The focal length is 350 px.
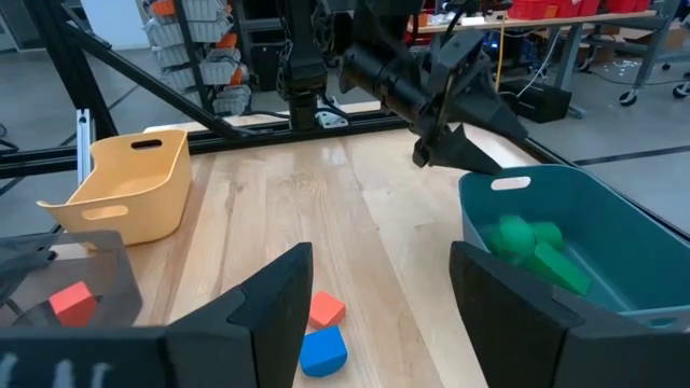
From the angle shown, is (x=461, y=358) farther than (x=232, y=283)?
No

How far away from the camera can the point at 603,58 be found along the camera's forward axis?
3806mm

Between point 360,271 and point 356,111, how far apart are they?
0.466 metres

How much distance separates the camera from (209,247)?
43.0cm

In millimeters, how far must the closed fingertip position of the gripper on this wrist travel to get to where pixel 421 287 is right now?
274

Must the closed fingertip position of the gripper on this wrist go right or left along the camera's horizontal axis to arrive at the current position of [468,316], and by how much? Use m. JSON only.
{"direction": "right", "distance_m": 0.022}

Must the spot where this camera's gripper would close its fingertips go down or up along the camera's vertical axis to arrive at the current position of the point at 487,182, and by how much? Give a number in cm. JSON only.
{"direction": "up", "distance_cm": 3.4}

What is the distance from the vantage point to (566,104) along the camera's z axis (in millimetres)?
2877

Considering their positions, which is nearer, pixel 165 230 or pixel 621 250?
pixel 621 250

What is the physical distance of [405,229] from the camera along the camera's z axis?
1.460 ft

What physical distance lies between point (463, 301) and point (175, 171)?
1.413ft

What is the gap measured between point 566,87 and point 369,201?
3555mm

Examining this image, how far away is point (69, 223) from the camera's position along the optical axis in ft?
1.275

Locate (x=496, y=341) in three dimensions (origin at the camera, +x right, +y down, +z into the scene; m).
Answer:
(0.034, 0.033, 0.078)

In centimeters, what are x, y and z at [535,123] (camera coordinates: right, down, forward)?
(158.8, -61.0, 289.8)

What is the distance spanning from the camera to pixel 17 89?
146.52 inches

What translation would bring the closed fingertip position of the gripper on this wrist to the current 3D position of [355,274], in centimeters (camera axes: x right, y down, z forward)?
(0.0, 6.7, 27.5)

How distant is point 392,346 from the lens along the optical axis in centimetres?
30.7

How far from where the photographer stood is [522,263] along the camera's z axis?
367mm

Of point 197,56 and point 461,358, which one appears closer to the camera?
point 461,358

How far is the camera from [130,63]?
537 millimetres

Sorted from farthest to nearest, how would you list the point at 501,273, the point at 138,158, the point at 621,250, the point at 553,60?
the point at 553,60, the point at 138,158, the point at 621,250, the point at 501,273

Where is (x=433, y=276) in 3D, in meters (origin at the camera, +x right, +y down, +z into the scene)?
(0.095, 0.087, 0.375)

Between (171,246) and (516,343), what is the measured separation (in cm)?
44.4

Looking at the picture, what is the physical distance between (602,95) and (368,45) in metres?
4.038

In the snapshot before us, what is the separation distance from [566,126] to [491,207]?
2.937 m

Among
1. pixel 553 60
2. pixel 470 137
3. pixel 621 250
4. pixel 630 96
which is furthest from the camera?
pixel 553 60
